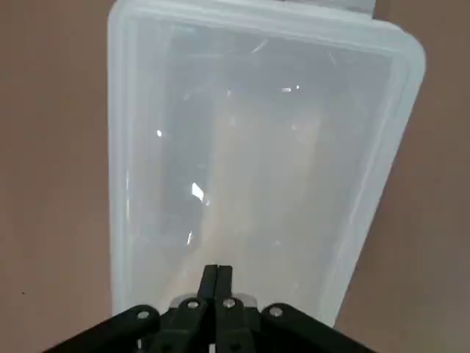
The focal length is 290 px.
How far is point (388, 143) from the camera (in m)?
0.26
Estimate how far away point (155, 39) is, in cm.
23.7
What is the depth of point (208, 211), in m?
0.28
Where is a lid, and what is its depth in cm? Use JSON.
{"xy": [250, 147], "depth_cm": 25.8}
